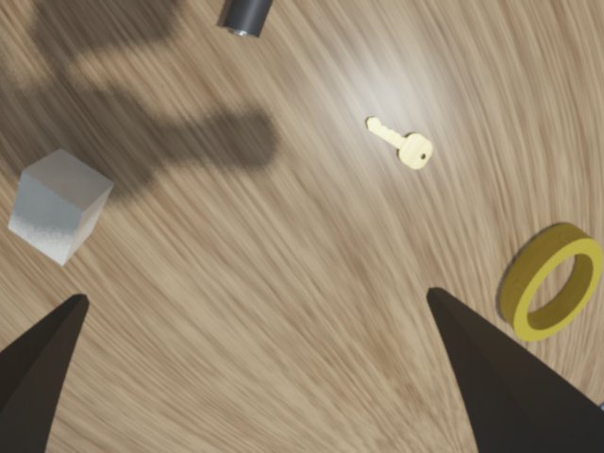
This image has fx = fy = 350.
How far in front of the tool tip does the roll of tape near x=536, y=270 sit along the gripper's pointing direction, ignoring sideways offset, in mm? The roll of tape near x=536, y=270: 79 mm.
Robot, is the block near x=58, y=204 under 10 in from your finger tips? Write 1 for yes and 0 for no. 1
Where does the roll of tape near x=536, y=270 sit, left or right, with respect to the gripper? Right, I think.
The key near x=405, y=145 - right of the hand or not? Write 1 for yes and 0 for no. 1
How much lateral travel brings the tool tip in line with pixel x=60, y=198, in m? 0.097 m to the left, more or less.
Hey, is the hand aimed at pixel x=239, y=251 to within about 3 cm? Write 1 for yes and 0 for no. 0
